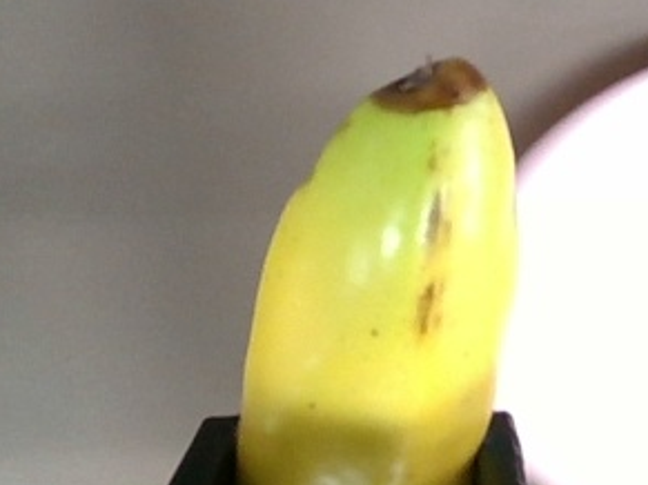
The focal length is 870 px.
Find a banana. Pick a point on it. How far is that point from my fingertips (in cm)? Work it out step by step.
Where the fingertips would meet: pixel (356, 457), depth ≈ 16.4 cm
Banana: pixel (390, 263), depth ≈ 11.6 cm
Forward = object depth - fingertip depth = 11.6 - 16.4 = -4.8 cm
Right of the fingertips ≈ 0.8 cm
Down from the fingertips ≈ -4.4 cm
Straight-line distance = sqrt(forward^2 + right^2 + down^2) = sqrt((-4.8)^2 + 0.8^2 + (-4.4)^2) = 6.6 cm
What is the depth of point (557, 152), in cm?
27.2
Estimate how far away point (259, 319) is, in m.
0.129
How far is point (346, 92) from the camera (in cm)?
28.4
